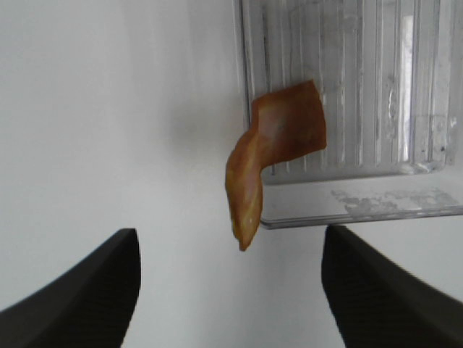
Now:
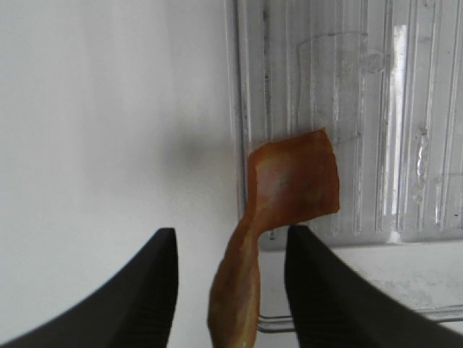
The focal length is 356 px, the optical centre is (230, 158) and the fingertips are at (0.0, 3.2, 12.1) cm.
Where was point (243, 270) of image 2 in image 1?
[249, 165]
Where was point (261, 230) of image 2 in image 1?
[264, 164]
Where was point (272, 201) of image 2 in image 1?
[272, 141]
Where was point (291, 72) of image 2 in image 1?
[285, 34]
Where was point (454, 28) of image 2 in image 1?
out of view
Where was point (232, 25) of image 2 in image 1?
out of view
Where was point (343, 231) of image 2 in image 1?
[330, 167]
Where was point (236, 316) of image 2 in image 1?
[244, 192]
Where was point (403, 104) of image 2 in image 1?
[374, 58]
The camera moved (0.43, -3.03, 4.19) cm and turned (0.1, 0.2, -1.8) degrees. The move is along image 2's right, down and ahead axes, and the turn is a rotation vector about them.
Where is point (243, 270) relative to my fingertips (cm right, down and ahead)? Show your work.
Same point in image 1: (249, 165)
Lens distortion: small
Corrected for the turn = (249, 165) rotated by (-0.1, -0.2, 1.8) degrees = (248, 166)
Shift in y = 166 − 270 = -104 px
Pixels from centre = 166 − 158 = 8 px
Depth = (focal length × move down − pixels from centre × move ahead) ÷ shift = (356 × (-3.03) − 8 × 4.19) ÷ (-104) = (-1078.68 − 33.52) ÷ (-104) = -1112.2 ÷ (-104) = 10.7 cm
Right of the camera = (x − centre x) × depth ÷ focal length = (243 − 230) × 10.7 ÷ 356 = 0.4 cm
Down from the camera = (y − centre y) × depth ÷ focal length = (270 − 158) × 10.7 ÷ 356 = 3.4 cm
From the fingertips = (right, down, depth) − fingertips = (0.4, 3.4, 10.7) − (0.0, 3.2, 12.1) = (0.4, 0.2, -1.4) cm
Is that point where the fingertips would close? yes
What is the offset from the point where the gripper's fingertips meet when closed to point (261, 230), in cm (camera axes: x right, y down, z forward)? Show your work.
Same point in image 1: (264, 164)
Lens distortion: small
Corrected for the turn = (264, 164) rotated by (-0.1, -0.2, 1.8) degrees = (263, 166)
Shift in y = 166 − 230 = -64 px
Pixels from centre = 166 − 158 = 8 px
Depth = (focal length × move down − pixels from centre × move ahead) ÷ shift = (356 × (-3.03) − 8 × 4.19) ÷ (-64) = (-1078.68 − 33.52) ÷ (-64) = -1112.2 ÷ (-64) = 17.4 cm
Right of the camera = (x − centre x) × depth ÷ focal length = (261 − 230) × 17.4 ÷ 356 = 1.5 cm
Down from the camera = (y − centre y) × depth ÷ focal length = (230 − 158) × 17.4 ÷ 356 = 3.5 cm
From the fingertips = (right, down, depth) − fingertips = (1.5, 3.5, 17.4) − (0.0, 3.2, 12.1) = (1.5, 0.3, 5.3) cm
Is that point where the fingertips would close? no
